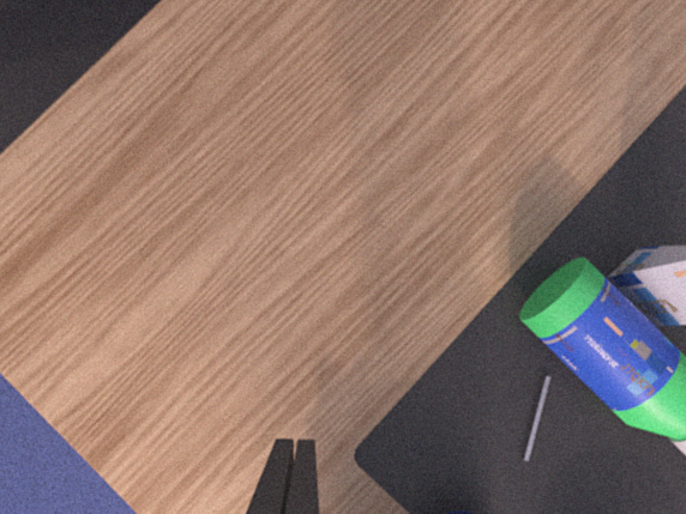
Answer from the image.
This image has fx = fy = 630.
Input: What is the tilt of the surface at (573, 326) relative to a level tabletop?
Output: Roughly 25°
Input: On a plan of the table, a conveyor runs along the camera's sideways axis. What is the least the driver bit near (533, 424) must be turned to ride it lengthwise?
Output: Roughly 74°
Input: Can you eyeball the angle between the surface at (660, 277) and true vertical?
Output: Roughly 13°
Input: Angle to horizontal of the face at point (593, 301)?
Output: Roughly 15°
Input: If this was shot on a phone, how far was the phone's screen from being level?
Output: Roughly 1°
